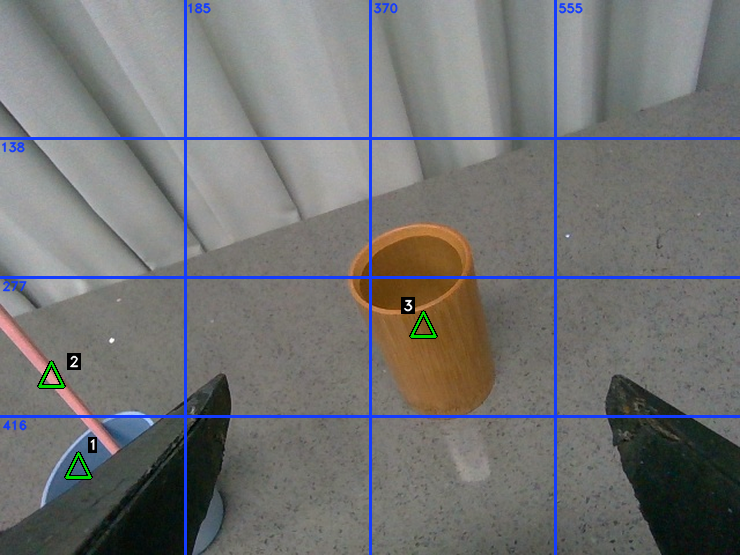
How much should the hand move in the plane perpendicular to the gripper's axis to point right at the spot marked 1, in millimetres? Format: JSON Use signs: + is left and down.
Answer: {"left_mm": 201, "down_mm": 186}
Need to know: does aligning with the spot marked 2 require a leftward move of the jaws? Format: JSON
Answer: {"value": true}
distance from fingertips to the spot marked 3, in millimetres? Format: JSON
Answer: {"value_mm": 184}
